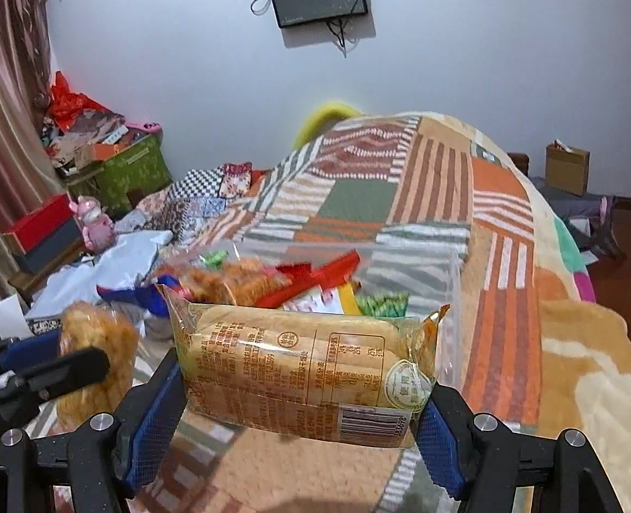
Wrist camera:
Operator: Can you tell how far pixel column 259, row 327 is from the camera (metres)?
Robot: Looks like 0.092 metres.
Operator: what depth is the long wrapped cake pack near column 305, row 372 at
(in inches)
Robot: That's 3.4 inches.
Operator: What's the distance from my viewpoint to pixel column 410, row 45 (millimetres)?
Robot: About 1228 millimetres from the camera.
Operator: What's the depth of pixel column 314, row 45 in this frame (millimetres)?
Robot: 1315 millimetres.
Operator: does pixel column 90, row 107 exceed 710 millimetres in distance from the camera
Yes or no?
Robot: yes
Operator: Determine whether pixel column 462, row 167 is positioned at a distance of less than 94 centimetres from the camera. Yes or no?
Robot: yes
